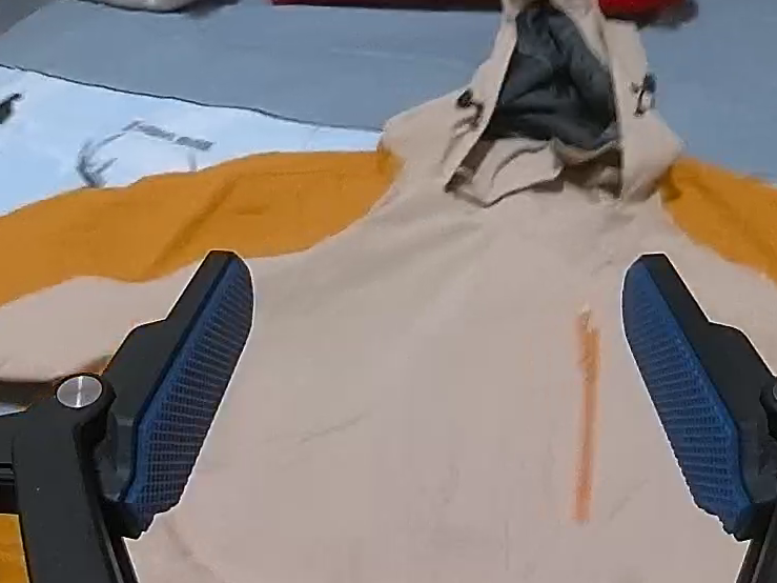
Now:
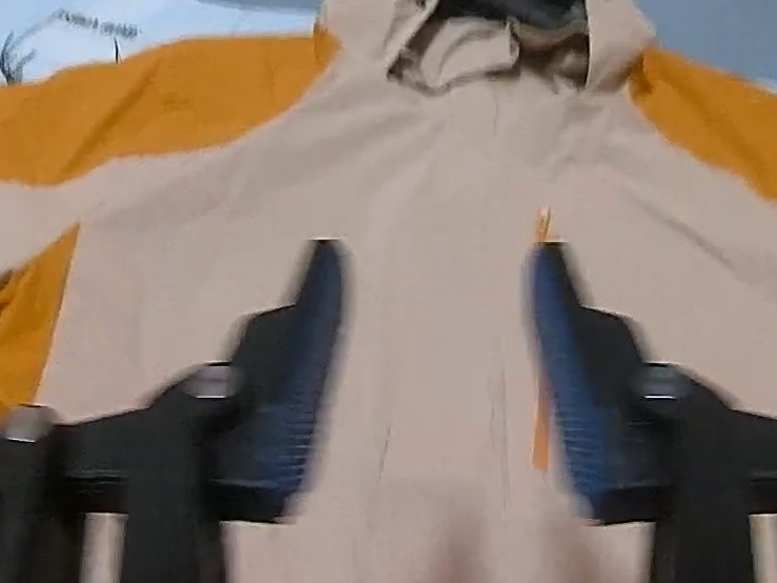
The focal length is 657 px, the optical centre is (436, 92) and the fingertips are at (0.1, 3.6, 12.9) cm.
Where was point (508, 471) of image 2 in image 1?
[550, 528]
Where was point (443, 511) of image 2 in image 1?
[493, 562]
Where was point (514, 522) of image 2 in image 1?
[555, 571]
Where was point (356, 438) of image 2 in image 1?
[420, 502]
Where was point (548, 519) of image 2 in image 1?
[586, 568]
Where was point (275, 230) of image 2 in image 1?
[349, 324]
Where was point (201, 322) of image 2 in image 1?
[287, 405]
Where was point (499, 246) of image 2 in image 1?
[545, 337]
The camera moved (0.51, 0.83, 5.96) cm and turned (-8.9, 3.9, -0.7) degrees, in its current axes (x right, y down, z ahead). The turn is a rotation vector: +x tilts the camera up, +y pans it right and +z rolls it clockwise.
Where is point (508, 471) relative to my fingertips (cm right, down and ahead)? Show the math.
Match in image 1: (550, 528)
Lens distortion: too large to triangulate
Depth ~ 27.0 cm
Right of the camera ~ 3.4 cm
Down from the camera ~ 17.8 cm
Offset = (right, down, depth) - fingertips = (3.4, 17.8, 27.0) - (0.1, 3.6, 12.9) = (3.3, 14.2, 14.1) cm
Is that point where the fingertips would close? no
